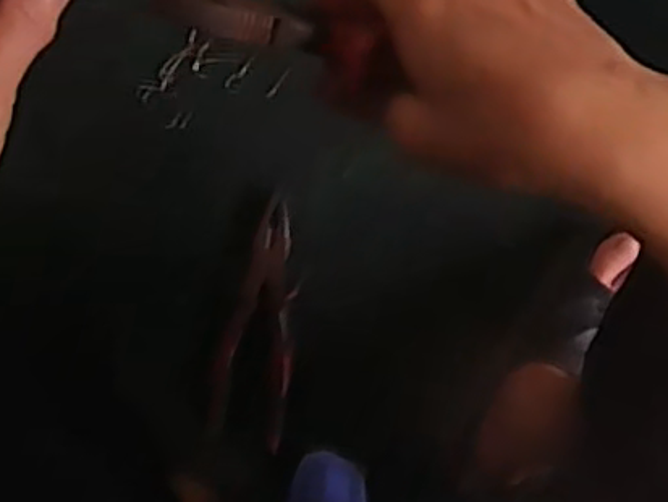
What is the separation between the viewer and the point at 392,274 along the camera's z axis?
75.5 cm

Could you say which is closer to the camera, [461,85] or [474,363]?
[461,85]

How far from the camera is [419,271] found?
75.3cm

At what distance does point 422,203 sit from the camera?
0.749 m

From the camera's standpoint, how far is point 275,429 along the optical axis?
746 millimetres

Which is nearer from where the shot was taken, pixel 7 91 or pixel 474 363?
pixel 7 91

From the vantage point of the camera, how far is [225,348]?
74.1cm

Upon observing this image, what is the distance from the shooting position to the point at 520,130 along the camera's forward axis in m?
0.283

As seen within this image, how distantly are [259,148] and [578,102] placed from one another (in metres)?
0.491

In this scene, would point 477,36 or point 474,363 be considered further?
point 474,363

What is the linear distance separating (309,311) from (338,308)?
0.023 m

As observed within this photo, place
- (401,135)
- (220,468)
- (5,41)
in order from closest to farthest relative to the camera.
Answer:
(5,41)
(401,135)
(220,468)

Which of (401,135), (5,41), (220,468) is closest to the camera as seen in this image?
(5,41)

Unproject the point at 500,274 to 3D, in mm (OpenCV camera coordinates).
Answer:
(130, 18, 739)

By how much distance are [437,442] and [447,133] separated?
48.2 cm

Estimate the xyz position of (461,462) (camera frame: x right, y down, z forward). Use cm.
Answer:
(9.9, 16.4, 73.5)

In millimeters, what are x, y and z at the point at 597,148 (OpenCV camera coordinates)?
(77, -30, 276)

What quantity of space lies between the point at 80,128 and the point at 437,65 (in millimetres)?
464

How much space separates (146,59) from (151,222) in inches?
5.25

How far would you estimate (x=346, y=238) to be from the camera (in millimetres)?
754

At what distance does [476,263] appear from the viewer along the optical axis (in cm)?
74.5

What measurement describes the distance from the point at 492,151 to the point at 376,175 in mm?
458

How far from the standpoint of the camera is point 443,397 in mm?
745
